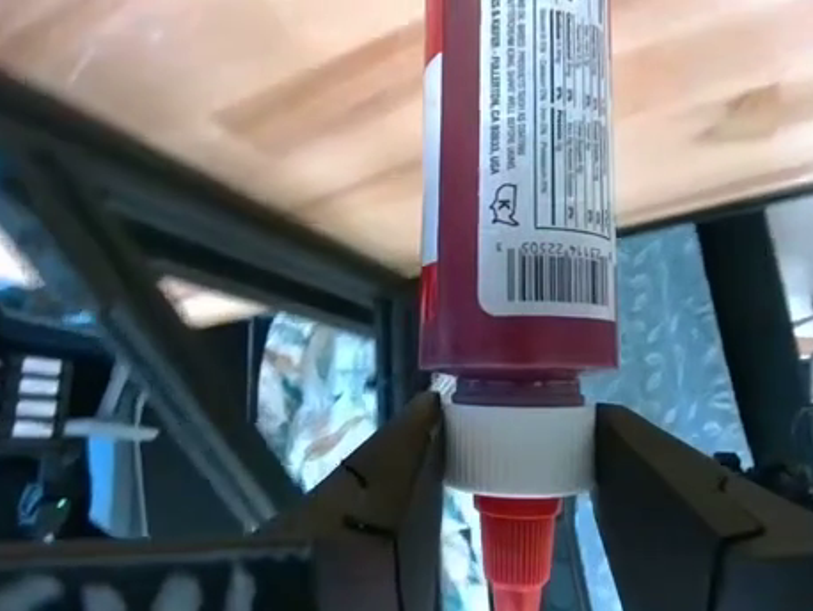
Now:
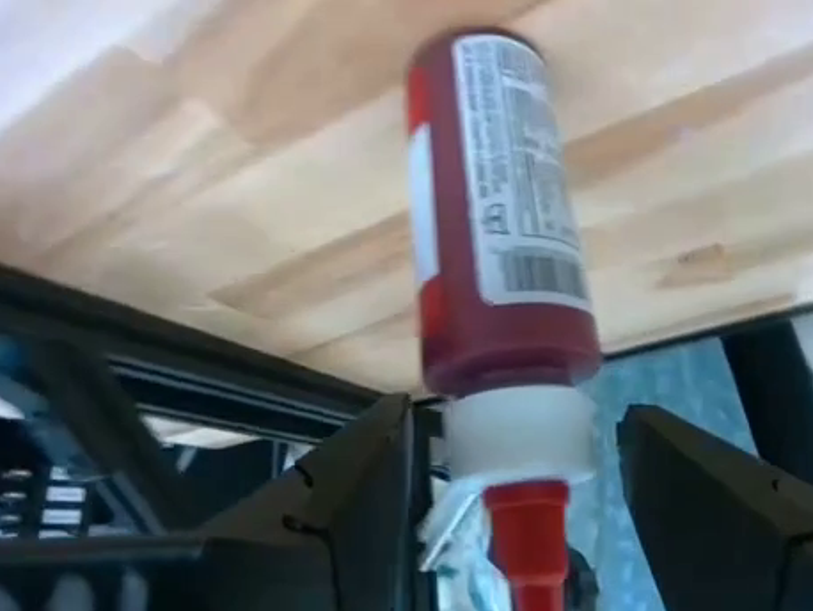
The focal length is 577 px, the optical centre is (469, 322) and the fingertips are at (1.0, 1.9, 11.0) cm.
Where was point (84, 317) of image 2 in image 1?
[71, 131]
